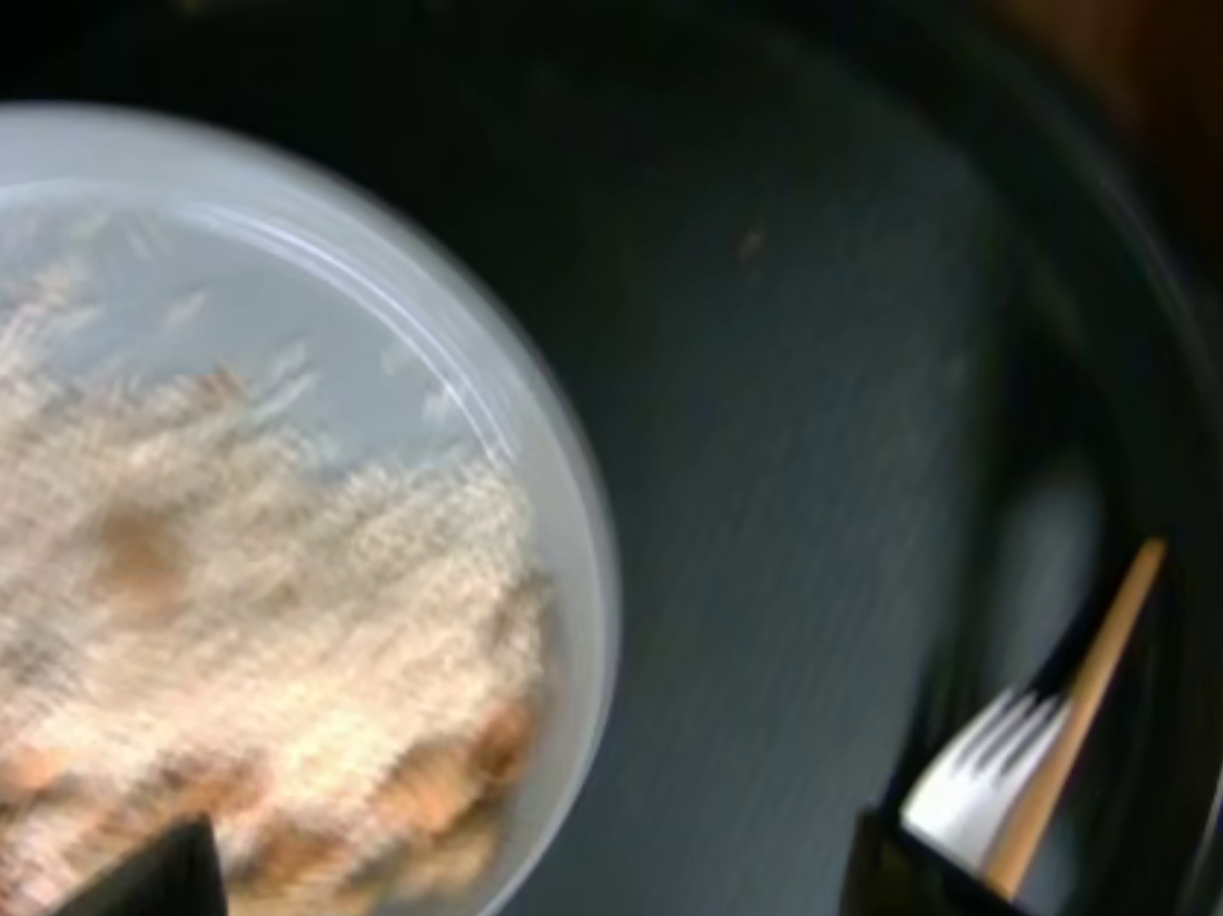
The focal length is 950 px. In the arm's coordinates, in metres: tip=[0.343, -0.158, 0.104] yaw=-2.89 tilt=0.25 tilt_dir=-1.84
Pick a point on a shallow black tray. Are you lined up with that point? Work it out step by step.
Shallow black tray: at (788, 206)
Going straight down, the gripper lands at: (474, 573)
Gap right in the picture ≈ 0.064 m
Gap up in the picture ≈ 0.072 m
Picture right, in the arm's axes = (cos(yaw), sin(yaw)) = (cos(-2.89), sin(-2.89)) = (-0.969, -0.249)
Picture up, in the arm's axes = (-sin(yaw), cos(yaw)) = (0.249, -0.969)
Move = gap right × picture right + gap up × picture up = 0.064 × (-0.969, -0.249) + 0.072 × (0.249, -0.969) = (-0.044, -0.086) m
Goal = tip + move = (0.343, -0.158) + (-0.044, -0.086) = (0.299, -0.244) m
Length of the move = √((-0.044)² + (-0.086)²) = 0.097 m
Lined up (within 0.02 m)? 0.097 ≥ 0.02, so no
